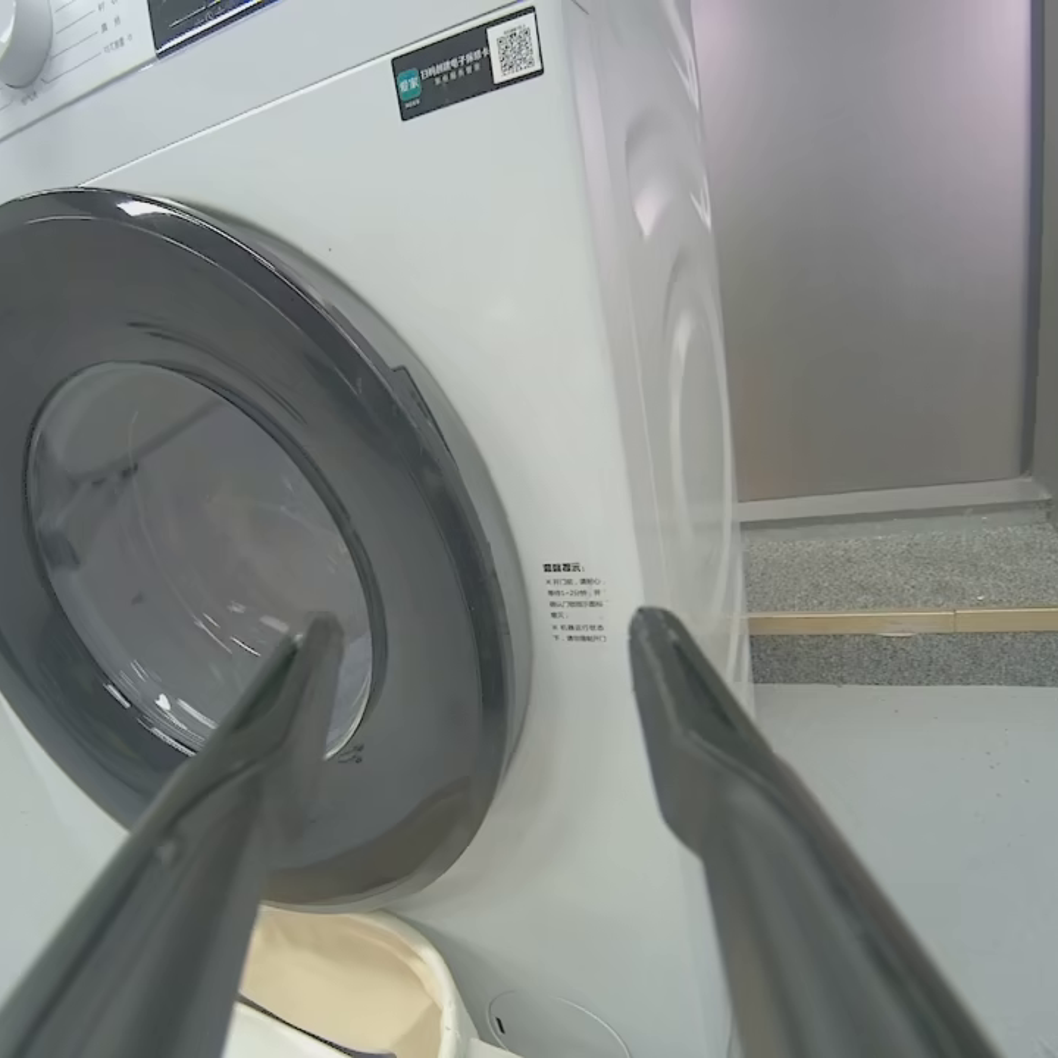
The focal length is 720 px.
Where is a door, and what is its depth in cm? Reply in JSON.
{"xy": [432, 619], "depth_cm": 38.4}
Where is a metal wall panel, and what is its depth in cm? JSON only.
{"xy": [873, 221], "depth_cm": 103.1}
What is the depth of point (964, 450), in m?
1.109
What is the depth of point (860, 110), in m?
0.987
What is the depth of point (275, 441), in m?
0.447
